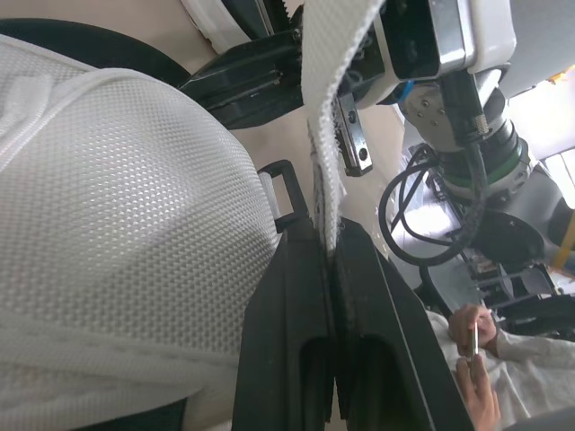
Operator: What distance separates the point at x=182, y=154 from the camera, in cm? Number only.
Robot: 9.4
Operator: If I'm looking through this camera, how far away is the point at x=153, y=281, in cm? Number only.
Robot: 7.1
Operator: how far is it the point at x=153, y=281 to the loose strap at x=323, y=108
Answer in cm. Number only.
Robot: 4.8
